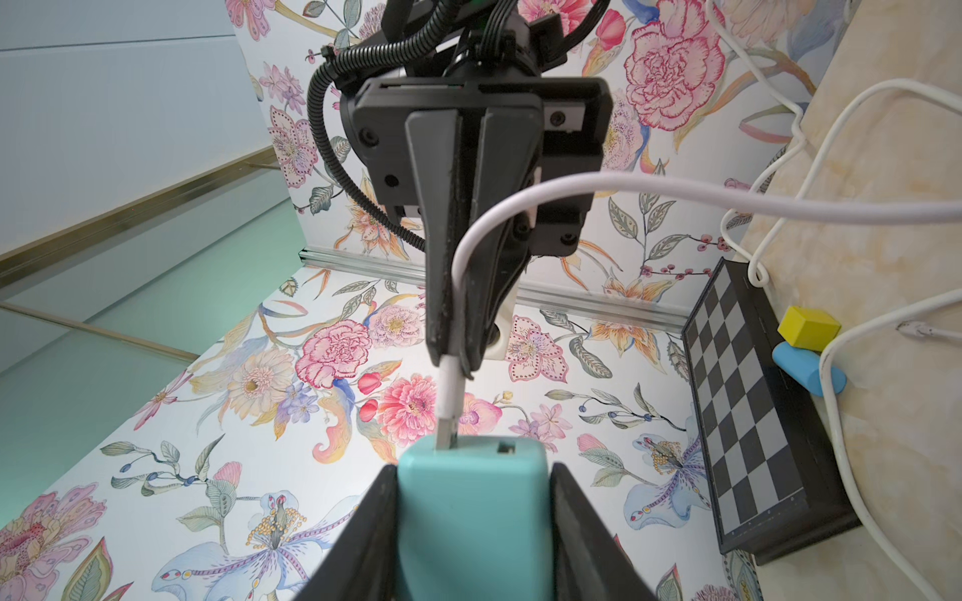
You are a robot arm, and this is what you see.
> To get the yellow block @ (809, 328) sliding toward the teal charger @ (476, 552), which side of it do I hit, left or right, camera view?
Right
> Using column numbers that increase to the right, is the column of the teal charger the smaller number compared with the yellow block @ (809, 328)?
Yes
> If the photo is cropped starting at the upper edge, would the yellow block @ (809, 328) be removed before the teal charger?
Yes
